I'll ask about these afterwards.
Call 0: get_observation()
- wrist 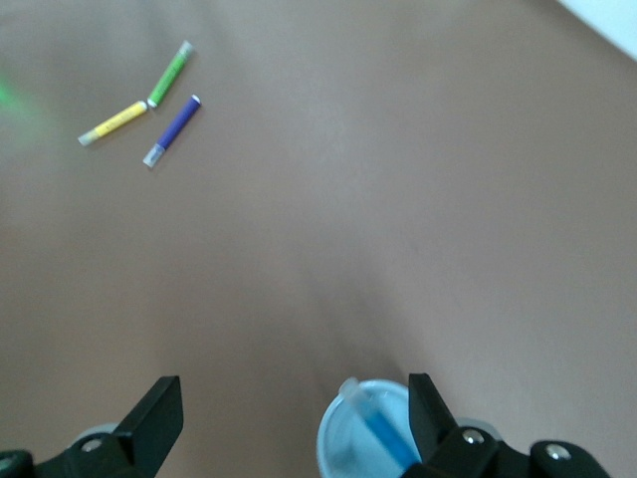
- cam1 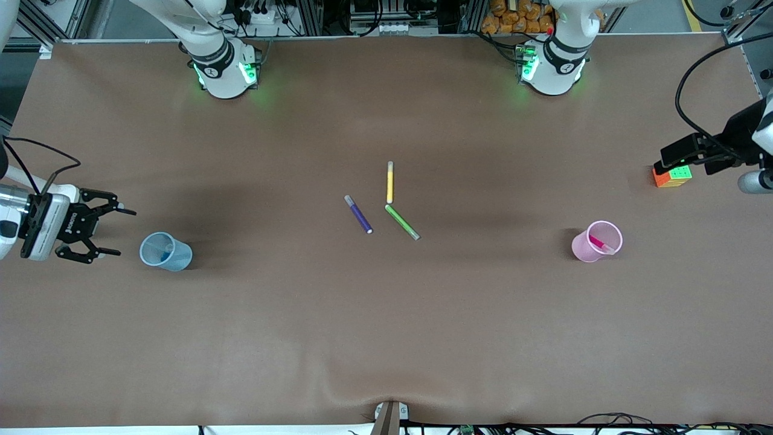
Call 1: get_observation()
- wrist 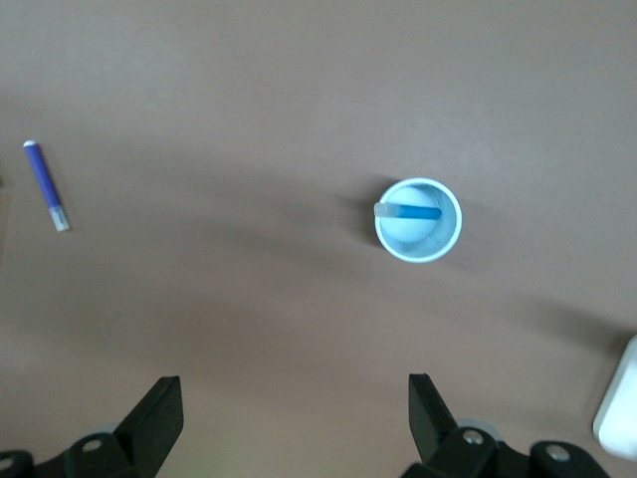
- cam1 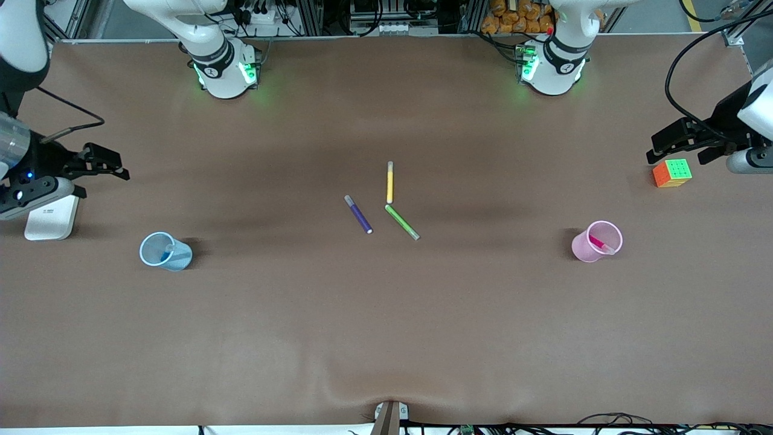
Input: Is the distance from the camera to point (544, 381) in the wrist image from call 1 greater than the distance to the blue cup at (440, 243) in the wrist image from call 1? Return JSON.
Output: {"estimate": true}
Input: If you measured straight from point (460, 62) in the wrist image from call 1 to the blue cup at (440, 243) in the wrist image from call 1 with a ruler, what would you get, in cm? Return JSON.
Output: {"estimate_cm": 22.1}
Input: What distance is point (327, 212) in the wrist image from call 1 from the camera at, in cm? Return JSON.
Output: {"estimate_cm": 51.4}
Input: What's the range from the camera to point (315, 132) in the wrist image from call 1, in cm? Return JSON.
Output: {"estimate_cm": 49.6}
